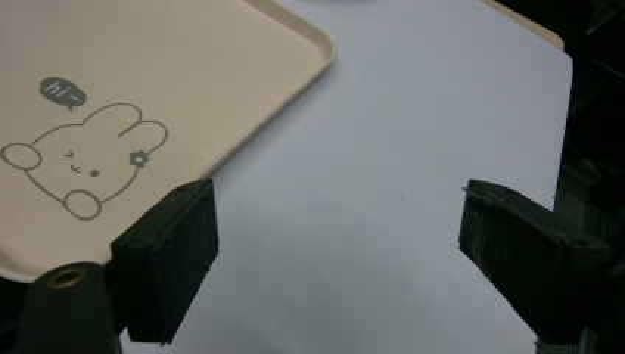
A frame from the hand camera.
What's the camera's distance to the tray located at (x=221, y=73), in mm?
Somewhere near 242 millimetres.
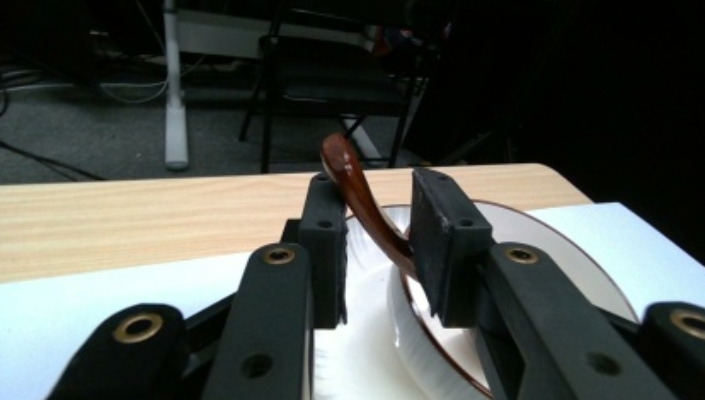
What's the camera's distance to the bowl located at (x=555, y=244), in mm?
Somewhere near 198 millimetres.
